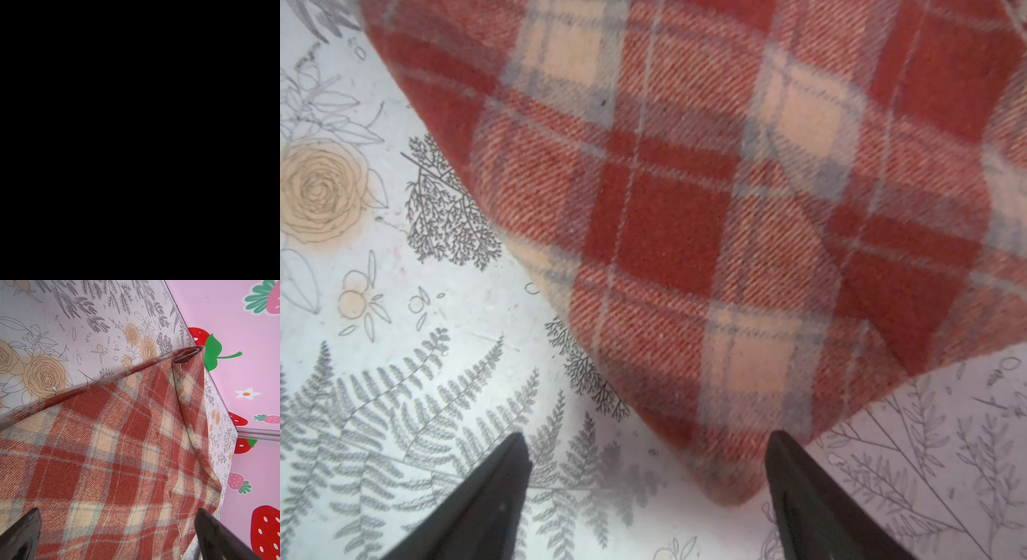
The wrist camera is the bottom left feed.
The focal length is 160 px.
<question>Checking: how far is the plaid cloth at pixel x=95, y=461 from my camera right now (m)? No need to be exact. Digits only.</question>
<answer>0.20</answer>
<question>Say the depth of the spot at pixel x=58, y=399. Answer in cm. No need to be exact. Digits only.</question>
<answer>16</answer>
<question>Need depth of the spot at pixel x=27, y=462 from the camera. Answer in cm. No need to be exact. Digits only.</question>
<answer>14</answer>
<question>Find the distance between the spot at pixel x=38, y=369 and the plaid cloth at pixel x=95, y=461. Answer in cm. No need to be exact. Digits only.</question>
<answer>12</answer>
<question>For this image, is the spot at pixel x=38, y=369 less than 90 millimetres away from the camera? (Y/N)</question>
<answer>N</answer>
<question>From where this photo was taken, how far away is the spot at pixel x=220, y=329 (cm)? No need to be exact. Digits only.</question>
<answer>37</answer>
